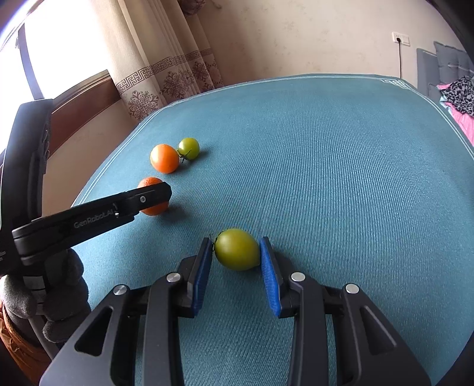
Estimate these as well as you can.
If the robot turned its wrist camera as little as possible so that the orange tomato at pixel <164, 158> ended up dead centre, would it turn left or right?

Left

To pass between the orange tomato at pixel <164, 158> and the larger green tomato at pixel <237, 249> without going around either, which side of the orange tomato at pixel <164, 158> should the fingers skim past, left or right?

Right

